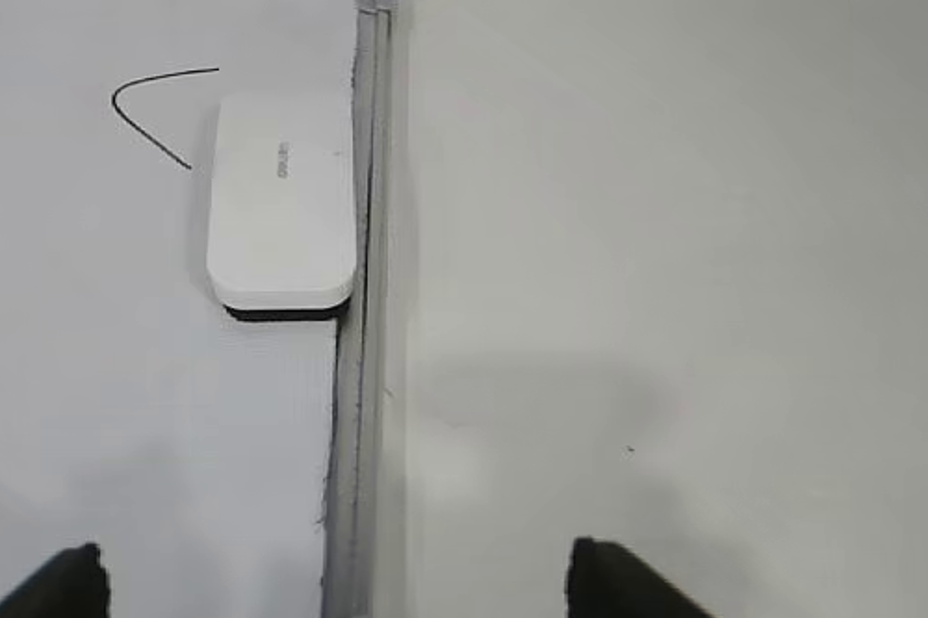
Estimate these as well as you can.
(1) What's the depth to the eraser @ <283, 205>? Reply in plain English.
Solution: Around 39.6 centimetres.
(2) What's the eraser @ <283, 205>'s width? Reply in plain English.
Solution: Something like 6.1 centimetres.
